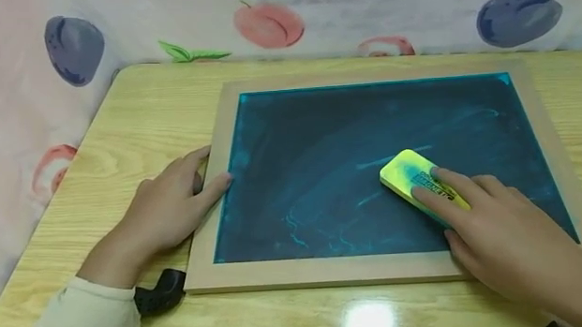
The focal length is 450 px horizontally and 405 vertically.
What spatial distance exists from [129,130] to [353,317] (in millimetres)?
382

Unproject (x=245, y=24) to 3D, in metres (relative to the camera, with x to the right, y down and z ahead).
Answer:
(-0.059, -0.202, 0.575)

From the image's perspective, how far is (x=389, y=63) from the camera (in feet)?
1.963

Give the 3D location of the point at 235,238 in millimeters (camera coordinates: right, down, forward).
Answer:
(-54, 83, 479)

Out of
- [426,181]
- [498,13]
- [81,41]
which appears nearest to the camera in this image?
[426,181]

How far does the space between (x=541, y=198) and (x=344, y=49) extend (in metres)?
0.325

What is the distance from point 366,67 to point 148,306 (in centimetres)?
40.2

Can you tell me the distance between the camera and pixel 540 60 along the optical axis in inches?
21.74

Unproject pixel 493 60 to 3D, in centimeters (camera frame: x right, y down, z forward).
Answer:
(27.1, -15.1, 56.7)

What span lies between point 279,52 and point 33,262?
1.310ft

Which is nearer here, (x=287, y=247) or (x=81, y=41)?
(x=287, y=247)

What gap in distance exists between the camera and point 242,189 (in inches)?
20.30

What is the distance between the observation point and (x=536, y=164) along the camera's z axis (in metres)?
0.463

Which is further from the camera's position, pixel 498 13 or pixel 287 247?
pixel 498 13

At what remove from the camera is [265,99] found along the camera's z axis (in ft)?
1.921

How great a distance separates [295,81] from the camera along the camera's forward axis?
0.599m

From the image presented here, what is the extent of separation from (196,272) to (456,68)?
41.3cm

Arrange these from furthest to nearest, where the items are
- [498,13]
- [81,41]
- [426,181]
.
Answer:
[81,41], [498,13], [426,181]

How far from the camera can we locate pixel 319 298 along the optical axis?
0.445 meters

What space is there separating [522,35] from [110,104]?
22.40 inches

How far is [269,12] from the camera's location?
549mm

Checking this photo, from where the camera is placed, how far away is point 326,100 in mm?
573
